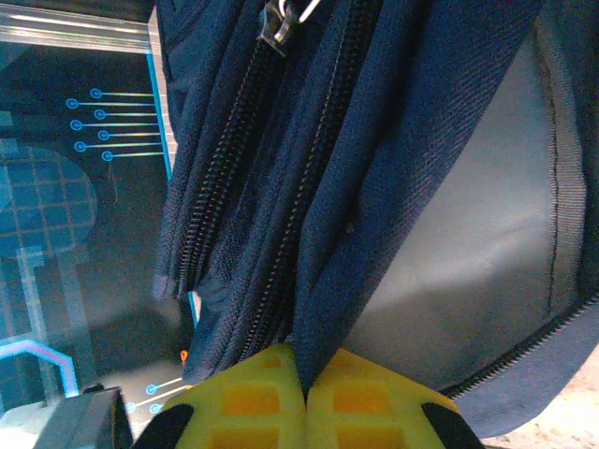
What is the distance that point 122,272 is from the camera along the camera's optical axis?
0.652m

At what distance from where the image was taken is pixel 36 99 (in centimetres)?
59.0

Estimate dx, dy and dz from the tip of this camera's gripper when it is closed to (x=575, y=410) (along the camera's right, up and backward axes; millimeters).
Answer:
(115, -42, -60)

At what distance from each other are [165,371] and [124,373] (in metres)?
0.072

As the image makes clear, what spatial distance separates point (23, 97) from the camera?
0.581 m

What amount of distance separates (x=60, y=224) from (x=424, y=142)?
68.3 centimetres

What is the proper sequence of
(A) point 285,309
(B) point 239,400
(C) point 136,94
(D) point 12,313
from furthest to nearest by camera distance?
(C) point 136,94
(D) point 12,313
(A) point 285,309
(B) point 239,400

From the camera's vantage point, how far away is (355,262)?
0.245 ft

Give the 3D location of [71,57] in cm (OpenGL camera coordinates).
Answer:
(-39.0, 29.1, -61.6)

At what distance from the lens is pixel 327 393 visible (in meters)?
0.067

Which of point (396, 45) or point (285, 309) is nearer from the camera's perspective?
point (396, 45)

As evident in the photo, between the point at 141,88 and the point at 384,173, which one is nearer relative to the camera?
the point at 384,173

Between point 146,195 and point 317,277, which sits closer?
point 317,277

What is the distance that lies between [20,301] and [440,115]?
0.703 metres

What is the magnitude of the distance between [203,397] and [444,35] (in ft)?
0.259

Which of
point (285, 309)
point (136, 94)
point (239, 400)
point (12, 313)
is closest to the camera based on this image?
point (239, 400)

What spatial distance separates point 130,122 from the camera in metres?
0.665

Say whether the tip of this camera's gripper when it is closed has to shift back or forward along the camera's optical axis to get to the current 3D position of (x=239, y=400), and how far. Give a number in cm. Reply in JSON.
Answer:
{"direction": "back", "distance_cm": 2.4}

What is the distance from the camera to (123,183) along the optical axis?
2.153 ft

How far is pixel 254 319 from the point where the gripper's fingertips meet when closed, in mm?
17

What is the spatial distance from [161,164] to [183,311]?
0.934 feet

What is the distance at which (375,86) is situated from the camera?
0.072 m

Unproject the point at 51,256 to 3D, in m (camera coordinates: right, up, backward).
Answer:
(-0.409, -0.047, -0.597)

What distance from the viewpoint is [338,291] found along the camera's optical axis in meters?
0.075

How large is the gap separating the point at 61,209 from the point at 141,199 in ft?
0.418

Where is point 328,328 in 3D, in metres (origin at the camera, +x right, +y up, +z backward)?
(0.005, -0.020, -0.074)

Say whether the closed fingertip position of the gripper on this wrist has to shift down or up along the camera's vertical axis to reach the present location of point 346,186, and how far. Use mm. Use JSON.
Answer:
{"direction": "up", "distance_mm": 43}
